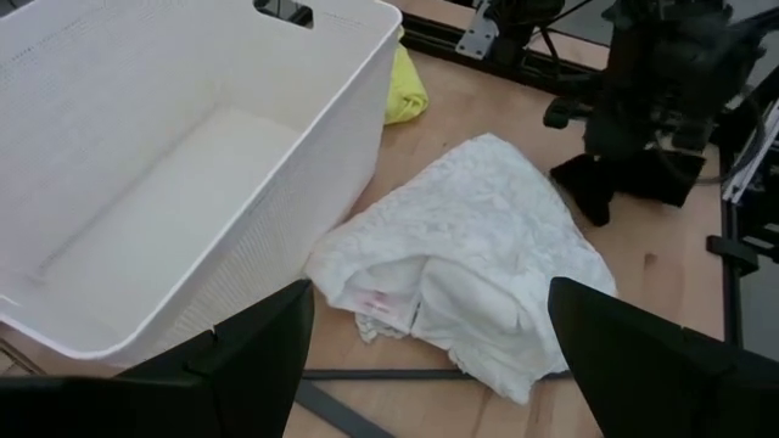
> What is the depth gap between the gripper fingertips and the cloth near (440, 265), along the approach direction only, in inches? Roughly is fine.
about 9in
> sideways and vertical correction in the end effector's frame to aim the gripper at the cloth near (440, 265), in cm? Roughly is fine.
3cm right; 11cm down
